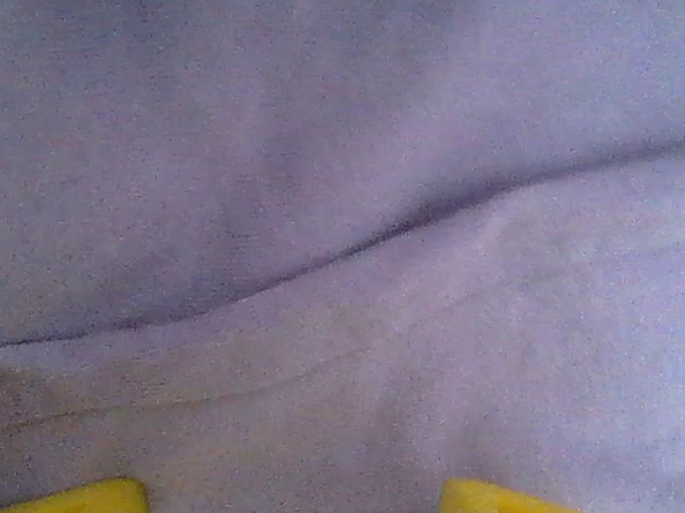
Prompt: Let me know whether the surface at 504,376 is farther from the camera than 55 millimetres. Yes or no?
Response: Yes

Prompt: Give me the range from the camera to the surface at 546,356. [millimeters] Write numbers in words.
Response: One hundred two millimetres

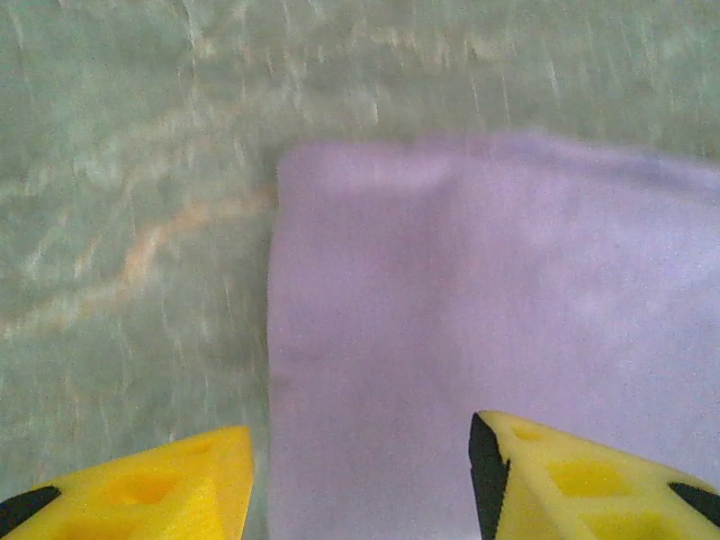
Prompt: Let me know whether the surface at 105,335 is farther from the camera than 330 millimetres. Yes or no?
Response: No

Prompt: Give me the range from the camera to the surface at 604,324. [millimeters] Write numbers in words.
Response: One hundred sixty millimetres

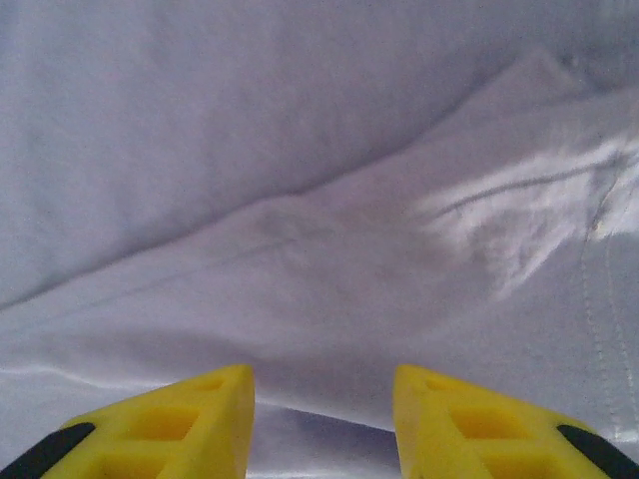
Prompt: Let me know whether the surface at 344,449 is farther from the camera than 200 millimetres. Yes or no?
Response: No

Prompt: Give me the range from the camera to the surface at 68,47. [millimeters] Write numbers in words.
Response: One hundred sixteen millimetres

